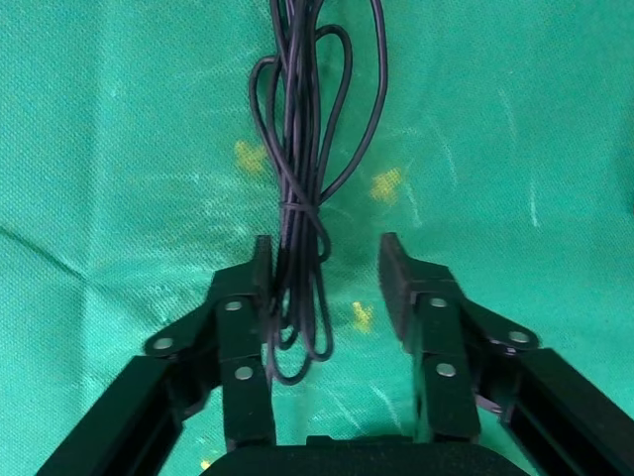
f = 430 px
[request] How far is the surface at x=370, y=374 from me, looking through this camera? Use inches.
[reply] 7.9 inches.
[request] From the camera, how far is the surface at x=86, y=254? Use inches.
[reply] 6.3 inches.
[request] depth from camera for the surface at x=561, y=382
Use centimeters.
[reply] 9.6 centimeters.
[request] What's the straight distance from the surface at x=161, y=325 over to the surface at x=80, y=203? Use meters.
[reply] 0.056 meters.
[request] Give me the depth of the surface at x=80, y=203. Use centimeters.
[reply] 15.5 centimeters.
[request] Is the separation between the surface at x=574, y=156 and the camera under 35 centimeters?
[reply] Yes.
